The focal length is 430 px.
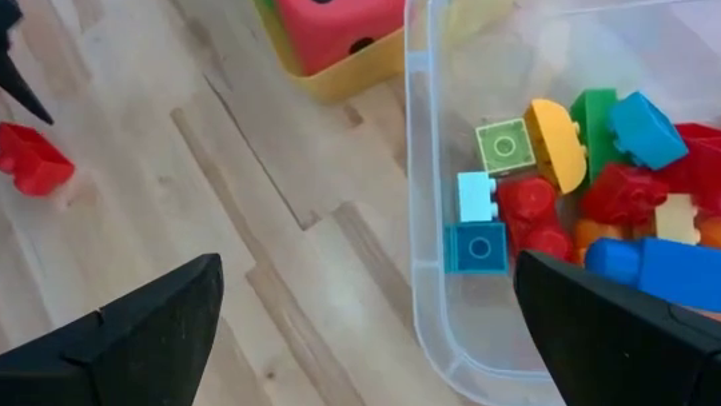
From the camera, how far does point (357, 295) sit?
12.35 inches

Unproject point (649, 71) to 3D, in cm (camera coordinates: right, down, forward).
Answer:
(20.0, -9.1, 31.0)

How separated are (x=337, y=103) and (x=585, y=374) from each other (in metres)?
0.287

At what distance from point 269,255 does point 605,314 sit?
0.901ft

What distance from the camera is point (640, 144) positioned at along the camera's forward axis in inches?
9.82

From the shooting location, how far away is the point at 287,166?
1.112ft

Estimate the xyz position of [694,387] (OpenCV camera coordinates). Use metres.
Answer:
(0.047, 0.026, 0.063)

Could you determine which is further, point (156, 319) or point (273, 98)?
point (273, 98)

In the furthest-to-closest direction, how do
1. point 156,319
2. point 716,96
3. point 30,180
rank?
point 30,180 → point 716,96 → point 156,319

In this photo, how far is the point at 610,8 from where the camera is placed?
322 mm

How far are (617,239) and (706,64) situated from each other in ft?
0.525

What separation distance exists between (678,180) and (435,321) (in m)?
0.193

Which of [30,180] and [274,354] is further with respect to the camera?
[30,180]

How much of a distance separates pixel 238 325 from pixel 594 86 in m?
0.311

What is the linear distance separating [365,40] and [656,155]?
7.14 inches

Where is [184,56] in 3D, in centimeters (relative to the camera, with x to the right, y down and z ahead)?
(-15.4, -12.8, 37.1)

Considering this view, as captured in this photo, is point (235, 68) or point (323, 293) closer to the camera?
point (323, 293)

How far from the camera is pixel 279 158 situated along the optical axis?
341 mm

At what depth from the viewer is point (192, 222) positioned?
0.343m

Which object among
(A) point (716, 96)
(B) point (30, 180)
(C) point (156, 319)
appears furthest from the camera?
(B) point (30, 180)

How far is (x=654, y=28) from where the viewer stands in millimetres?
315

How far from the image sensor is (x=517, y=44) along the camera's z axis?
32.8 centimetres

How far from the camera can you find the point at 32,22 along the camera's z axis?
40.6cm
